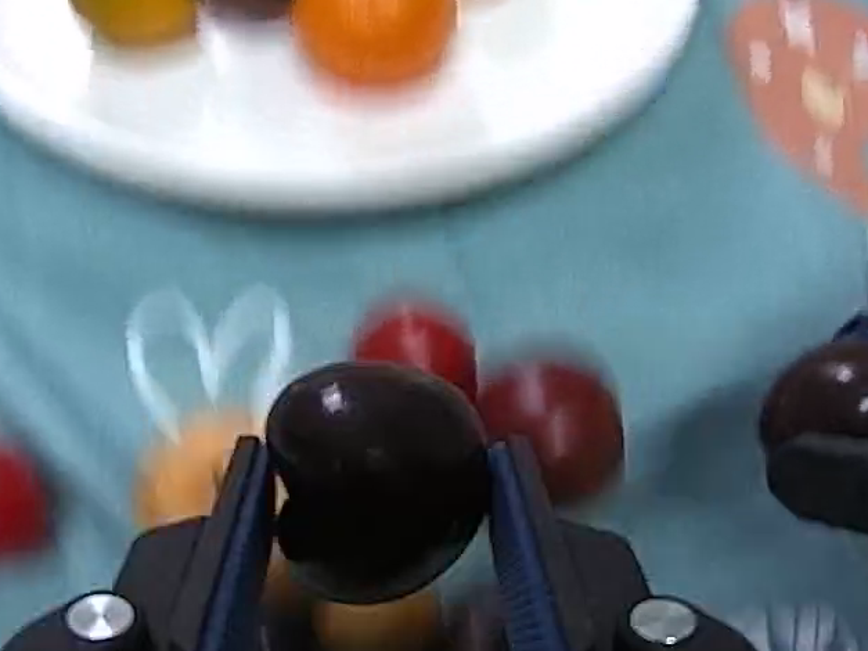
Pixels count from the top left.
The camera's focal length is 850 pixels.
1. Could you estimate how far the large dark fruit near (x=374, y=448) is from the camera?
110 millimeters
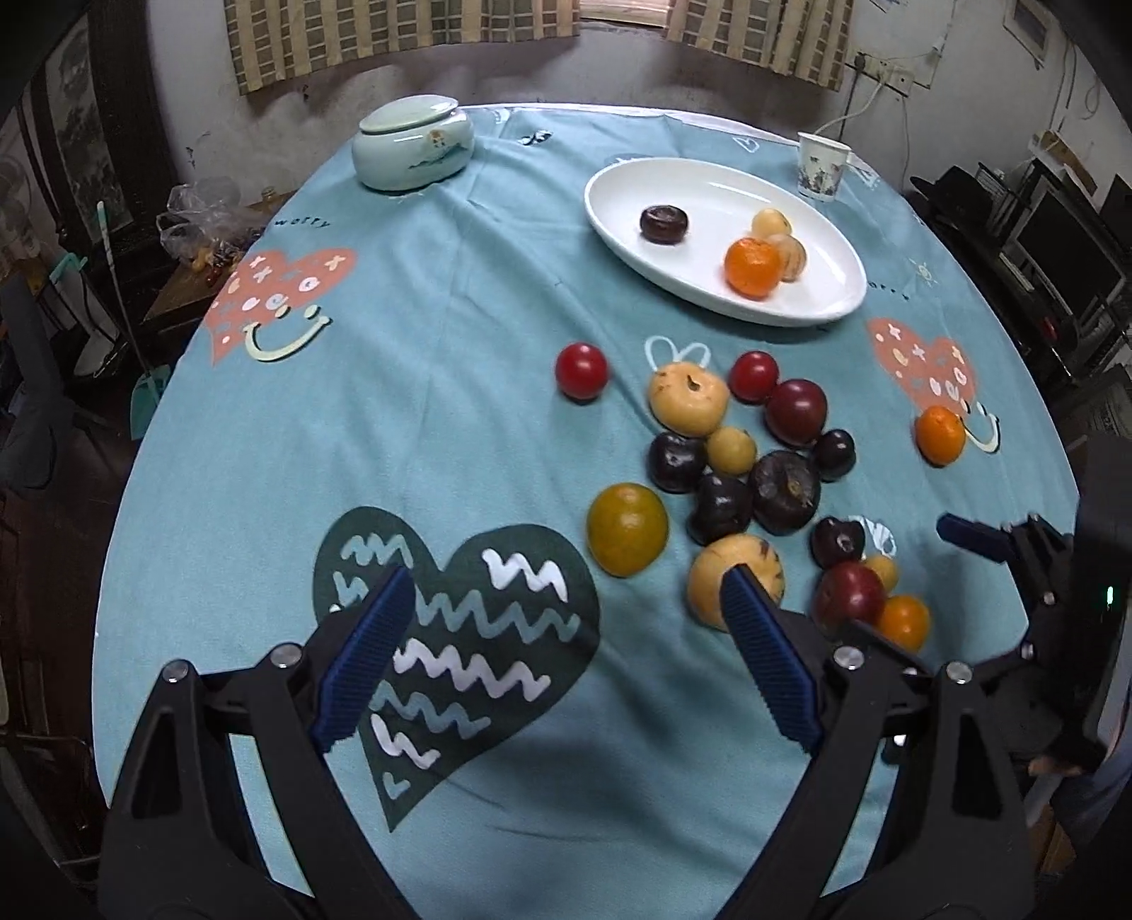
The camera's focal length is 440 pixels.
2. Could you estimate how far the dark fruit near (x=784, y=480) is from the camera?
206 millimeters
